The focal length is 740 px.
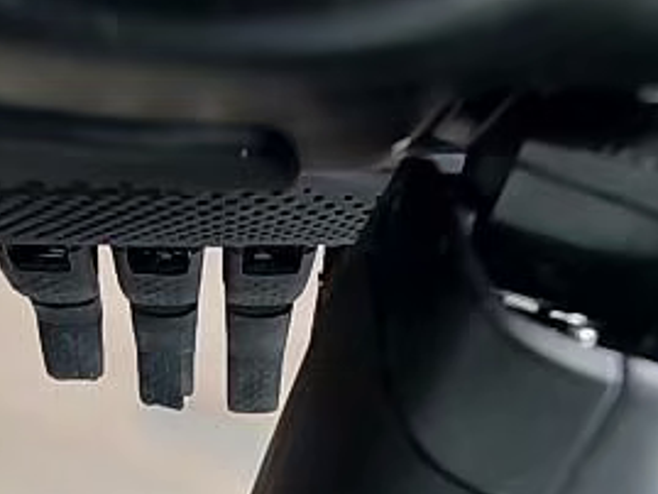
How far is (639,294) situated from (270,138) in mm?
31

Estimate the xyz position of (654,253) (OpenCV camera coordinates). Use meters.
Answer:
(0.023, 0.001, 0.057)

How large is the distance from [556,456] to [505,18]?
3.0 centimetres

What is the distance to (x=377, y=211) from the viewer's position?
0.064 m

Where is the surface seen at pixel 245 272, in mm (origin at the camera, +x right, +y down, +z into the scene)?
(-16, 5, 141)

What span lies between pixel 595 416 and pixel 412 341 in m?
0.013

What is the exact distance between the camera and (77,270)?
0.478ft

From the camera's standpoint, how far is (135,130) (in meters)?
0.062

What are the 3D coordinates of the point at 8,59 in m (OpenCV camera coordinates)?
(-0.024, -0.014, 0.055)

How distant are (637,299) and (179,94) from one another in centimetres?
3.8

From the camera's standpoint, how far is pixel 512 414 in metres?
0.053

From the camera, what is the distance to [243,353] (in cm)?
17.0

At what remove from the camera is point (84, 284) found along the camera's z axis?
0.498 feet

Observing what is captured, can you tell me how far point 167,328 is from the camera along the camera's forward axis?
166 mm

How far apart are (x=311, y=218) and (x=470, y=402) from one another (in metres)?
0.052

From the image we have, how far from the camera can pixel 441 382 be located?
53 mm

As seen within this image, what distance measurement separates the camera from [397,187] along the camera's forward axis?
6.3cm
